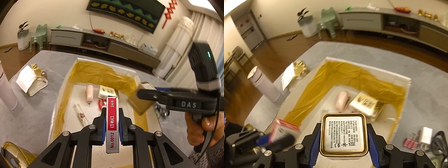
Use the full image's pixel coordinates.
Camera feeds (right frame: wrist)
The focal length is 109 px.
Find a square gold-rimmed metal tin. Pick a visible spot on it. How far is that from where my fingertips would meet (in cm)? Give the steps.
Where the fingertips would meet: pixel (343, 127), depth ~ 12.9 cm
Square gold-rimmed metal tin: pixel (344, 136), depth ~ 9.9 cm
Ahead = object depth - fingertip depth = 9.9 - 12.9 = -3.0 cm
Right of the fingertips ~ 0.0 cm
Down from the fingertips ~ 0.1 cm
Total distance = sqrt(ahead**2 + right**2 + down**2) = sqrt((-3.0)**2 + 0.0**2 + 0.1**2) = 3.0 cm
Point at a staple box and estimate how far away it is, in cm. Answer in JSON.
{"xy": [286, 128], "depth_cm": 12.8}
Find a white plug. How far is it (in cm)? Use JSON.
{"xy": [425, 136], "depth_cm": 19.7}
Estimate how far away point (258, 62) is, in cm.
223.4
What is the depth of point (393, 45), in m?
1.22
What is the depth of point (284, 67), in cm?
151.3
